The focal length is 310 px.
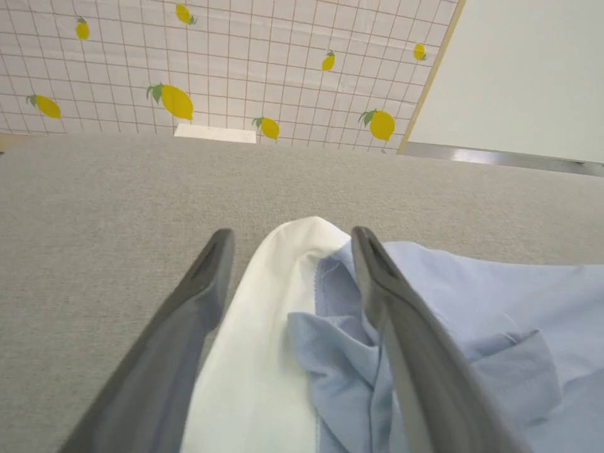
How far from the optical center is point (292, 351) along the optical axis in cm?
18.9

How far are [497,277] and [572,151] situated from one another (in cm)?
147.3

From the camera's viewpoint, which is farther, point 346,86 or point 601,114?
point 601,114

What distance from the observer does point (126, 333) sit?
0.181 meters

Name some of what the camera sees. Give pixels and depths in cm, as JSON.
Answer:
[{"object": "white fabric", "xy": [257, 328], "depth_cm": 19.6}, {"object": "lemon-patterned grid wall", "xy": [180, 62], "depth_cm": 72.4}]

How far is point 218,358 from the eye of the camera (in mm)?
179

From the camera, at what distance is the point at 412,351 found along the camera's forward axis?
0.070 metres

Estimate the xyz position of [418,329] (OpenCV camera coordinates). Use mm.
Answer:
(26, 24, 73)

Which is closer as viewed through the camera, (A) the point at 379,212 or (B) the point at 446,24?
(A) the point at 379,212

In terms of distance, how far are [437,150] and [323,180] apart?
1029 millimetres

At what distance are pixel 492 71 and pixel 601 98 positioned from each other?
503 mm

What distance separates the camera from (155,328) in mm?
68

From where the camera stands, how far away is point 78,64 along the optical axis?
690 mm

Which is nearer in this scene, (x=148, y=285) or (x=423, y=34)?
(x=148, y=285)

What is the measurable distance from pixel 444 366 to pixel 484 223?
0.308 metres

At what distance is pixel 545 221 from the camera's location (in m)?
0.354

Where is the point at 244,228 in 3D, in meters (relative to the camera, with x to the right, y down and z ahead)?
(-0.050, 0.001, 0.260)

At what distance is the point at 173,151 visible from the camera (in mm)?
343
